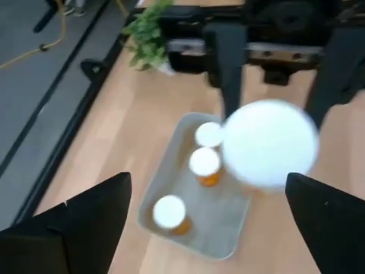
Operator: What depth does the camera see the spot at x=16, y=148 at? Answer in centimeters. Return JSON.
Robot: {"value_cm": 177.9}
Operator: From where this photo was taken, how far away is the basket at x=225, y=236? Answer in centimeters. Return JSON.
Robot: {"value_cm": 38.0}
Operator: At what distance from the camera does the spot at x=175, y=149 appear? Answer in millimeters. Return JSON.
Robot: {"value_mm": 469}
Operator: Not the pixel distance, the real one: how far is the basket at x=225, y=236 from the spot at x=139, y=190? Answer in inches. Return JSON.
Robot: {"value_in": 6.6}
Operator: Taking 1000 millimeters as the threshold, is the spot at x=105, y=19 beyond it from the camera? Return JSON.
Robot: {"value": true}
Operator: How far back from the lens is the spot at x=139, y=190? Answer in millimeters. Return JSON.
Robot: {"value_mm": 445}
